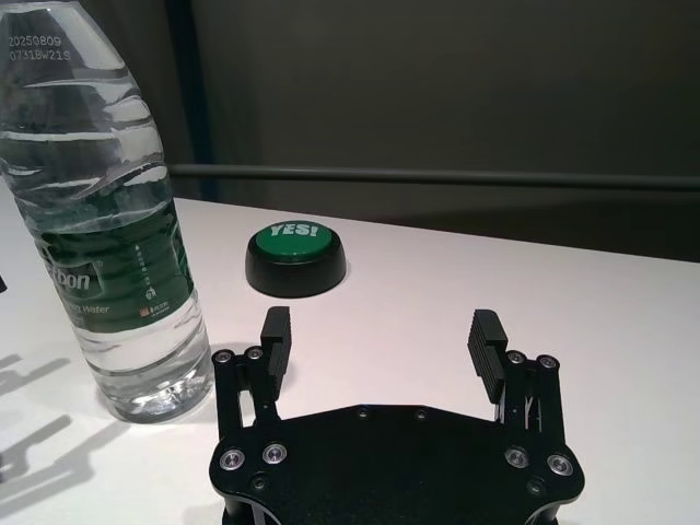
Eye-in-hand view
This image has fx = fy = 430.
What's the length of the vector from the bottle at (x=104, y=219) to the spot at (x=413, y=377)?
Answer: Approx. 19.3 cm.
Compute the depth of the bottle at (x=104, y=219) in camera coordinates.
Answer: Approx. 18.0 cm.
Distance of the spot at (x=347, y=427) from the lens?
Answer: Approx. 10.8 cm.
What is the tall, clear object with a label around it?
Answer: It is a clear plastic water bottle with a green label.
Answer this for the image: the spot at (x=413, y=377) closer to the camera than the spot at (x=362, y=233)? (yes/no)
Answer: Yes.
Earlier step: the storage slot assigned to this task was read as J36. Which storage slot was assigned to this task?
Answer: Slot J36.
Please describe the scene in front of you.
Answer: My black two-fingered gripper is open above a white tabletop. A clear plastic bottle with a green label stands on the left, and a round black button with a green top sits further back. Behind the table is a dark backdrop with a horizontal bar running across it.
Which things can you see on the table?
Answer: I can see a labelled plastic bottle and a round push button on the table.
